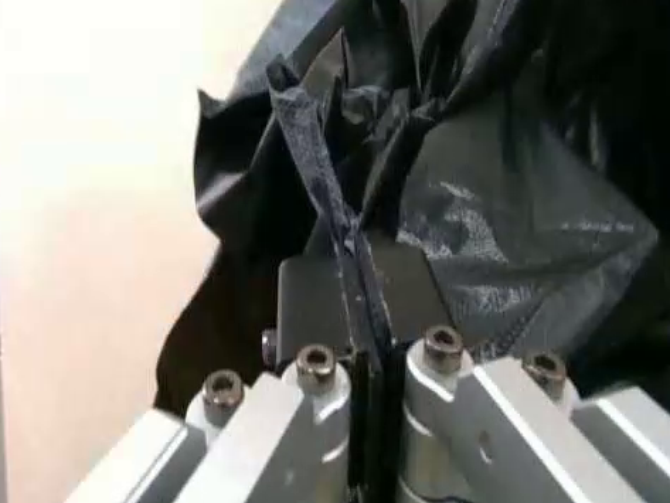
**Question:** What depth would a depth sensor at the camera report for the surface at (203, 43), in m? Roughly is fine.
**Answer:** ~0.41 metres

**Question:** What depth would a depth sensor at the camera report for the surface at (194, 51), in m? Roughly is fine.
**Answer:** ~0.42 metres

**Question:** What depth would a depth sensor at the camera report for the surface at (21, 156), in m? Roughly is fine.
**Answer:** ~0.52 metres

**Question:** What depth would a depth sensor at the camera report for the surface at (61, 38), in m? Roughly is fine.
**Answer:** ~0.48 metres

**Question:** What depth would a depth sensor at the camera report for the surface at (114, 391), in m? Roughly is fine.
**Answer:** ~0.47 metres

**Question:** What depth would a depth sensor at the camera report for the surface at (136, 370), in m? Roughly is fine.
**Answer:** ~0.46 metres

